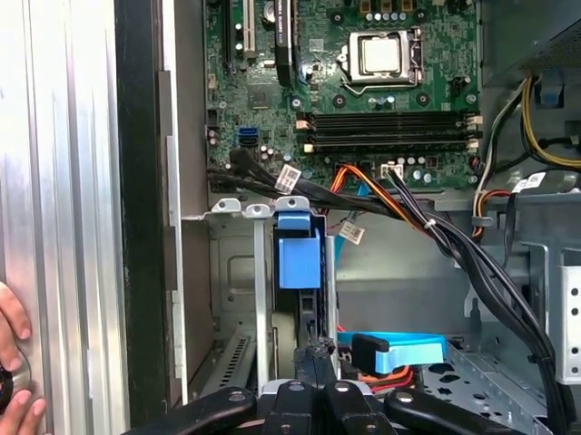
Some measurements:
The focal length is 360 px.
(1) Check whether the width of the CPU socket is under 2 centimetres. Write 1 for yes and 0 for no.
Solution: 0
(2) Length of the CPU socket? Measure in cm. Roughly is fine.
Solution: approx. 7 centimetres
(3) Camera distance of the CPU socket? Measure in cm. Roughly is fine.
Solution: approx. 32 centimetres
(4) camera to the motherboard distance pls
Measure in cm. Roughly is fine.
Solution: approx. 32 centimetres
